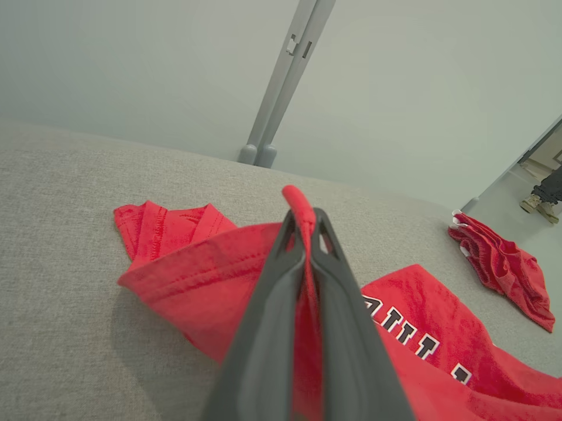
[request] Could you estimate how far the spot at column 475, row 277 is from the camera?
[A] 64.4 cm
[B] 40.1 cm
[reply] B
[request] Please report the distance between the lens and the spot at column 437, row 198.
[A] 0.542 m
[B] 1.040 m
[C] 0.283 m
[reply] B
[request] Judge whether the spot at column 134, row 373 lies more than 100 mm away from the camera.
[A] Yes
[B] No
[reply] A
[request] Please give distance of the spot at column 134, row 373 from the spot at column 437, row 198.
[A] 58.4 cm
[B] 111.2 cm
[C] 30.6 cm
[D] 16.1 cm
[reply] B
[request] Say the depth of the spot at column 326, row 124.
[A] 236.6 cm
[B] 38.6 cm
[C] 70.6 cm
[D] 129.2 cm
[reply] C
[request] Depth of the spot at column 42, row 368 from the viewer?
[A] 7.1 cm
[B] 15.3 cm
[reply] B
